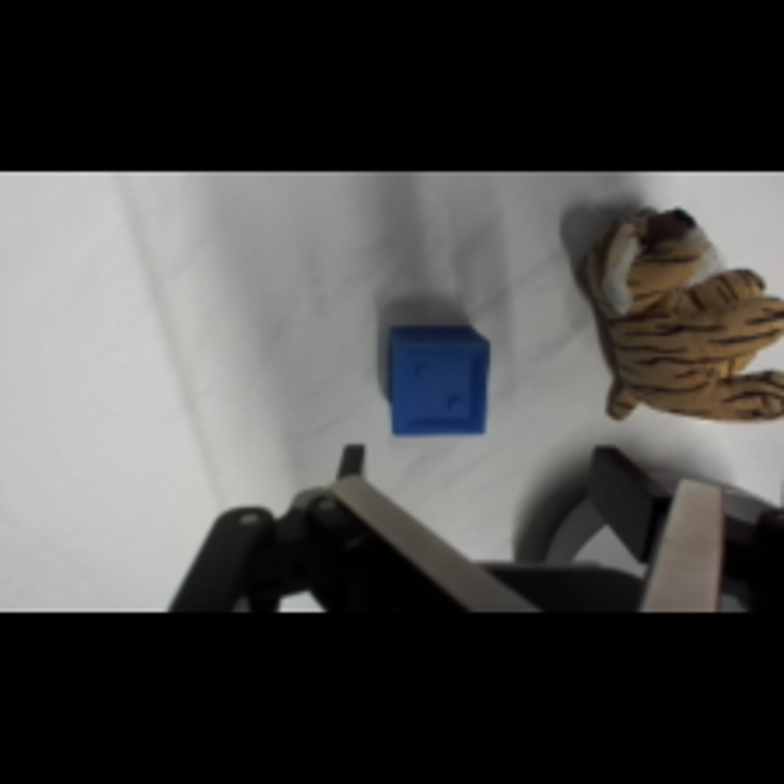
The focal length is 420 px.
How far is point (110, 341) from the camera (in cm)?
27.9
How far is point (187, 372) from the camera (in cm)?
28.7
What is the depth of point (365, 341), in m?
0.285
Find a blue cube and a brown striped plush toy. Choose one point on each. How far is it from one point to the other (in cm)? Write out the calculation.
Blue cube: at (439, 379), depth ≈ 24.6 cm
Brown striped plush toy: at (687, 320), depth ≈ 23.3 cm
Difference across the image ≈ 13.9 cm
Depth difference = 24.6 − 23.3 = 1.3 cm
Distance = √(difference across the image² + depth difference²) = √(13.9² + 1.3²) = 14.0 cm
